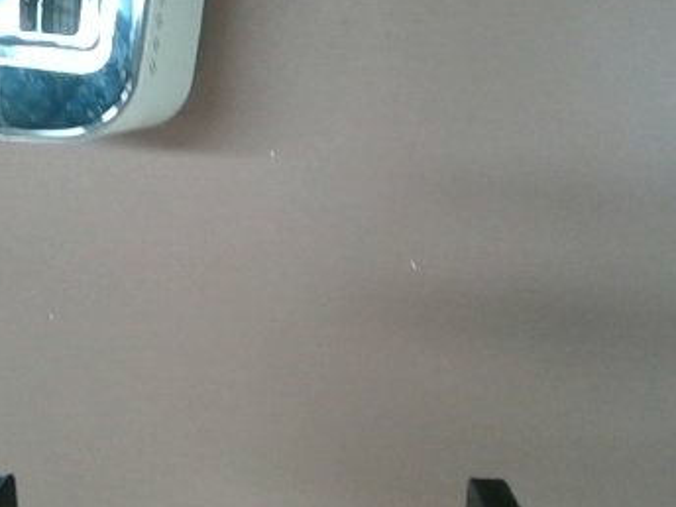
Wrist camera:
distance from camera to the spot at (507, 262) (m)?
0.601 m
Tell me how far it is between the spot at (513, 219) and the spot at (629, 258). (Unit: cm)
9.5 cm
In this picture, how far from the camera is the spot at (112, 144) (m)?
0.585 m
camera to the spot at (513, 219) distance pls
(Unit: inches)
23.4 in
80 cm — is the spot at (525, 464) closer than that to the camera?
Yes
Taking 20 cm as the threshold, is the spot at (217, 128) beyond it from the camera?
Yes
